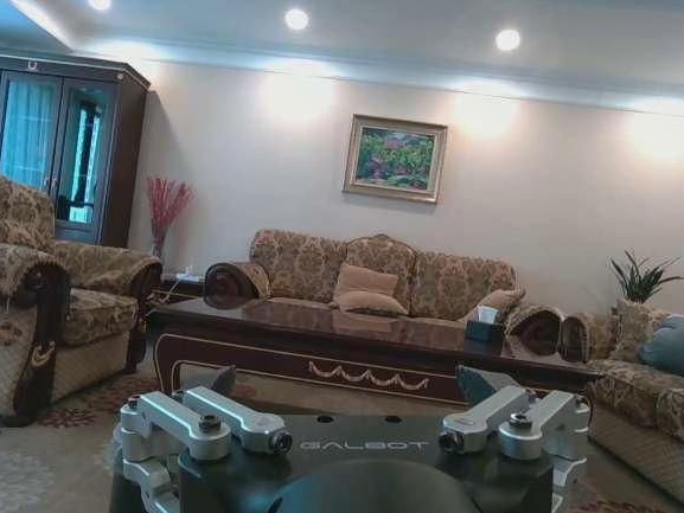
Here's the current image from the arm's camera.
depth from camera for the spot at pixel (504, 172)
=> Seen from the camera, the spot at pixel (504, 172) lies at a depth of 388.2 cm.
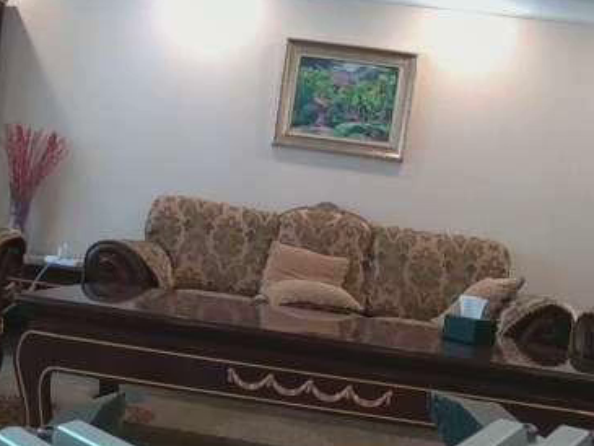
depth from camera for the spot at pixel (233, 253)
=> Seen from the camera, the spot at pixel (233, 253) lies at a depth of 357.0 cm.
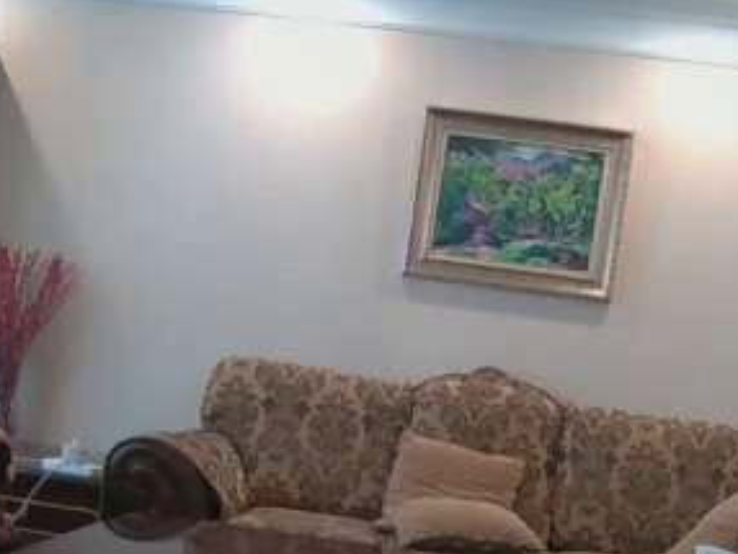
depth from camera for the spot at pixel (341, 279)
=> Seen from the camera, the spot at pixel (341, 279) lies at a depth of 395.8 cm.
